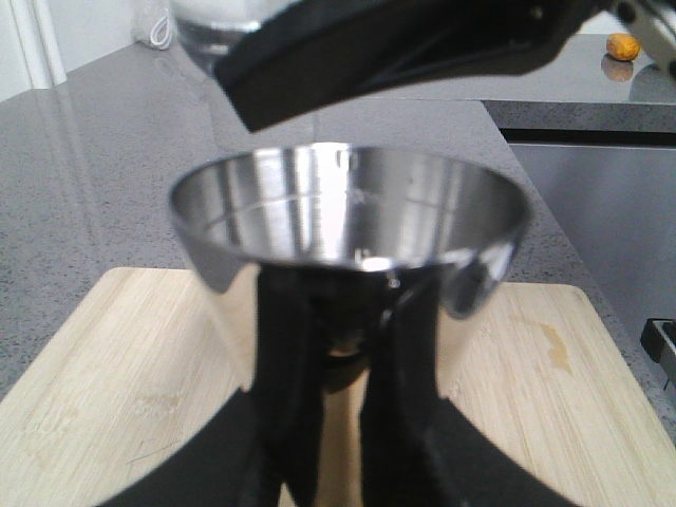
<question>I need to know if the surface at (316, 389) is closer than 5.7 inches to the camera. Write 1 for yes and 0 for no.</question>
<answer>1</answer>
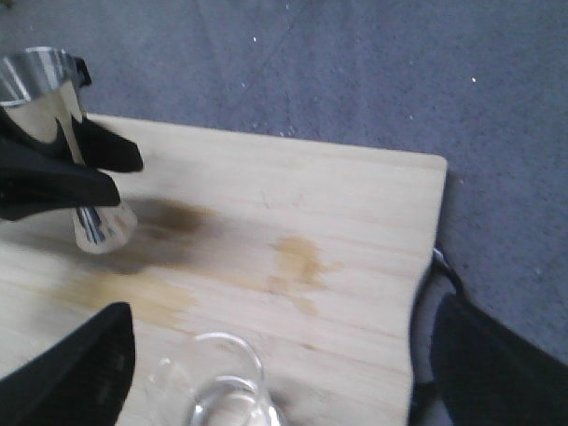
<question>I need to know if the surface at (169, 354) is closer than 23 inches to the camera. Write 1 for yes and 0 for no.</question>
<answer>1</answer>
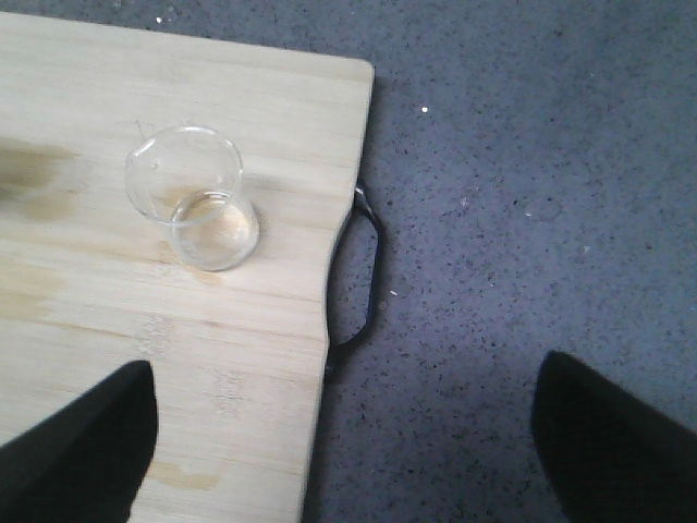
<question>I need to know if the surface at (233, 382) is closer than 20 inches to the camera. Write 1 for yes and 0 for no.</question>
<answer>1</answer>
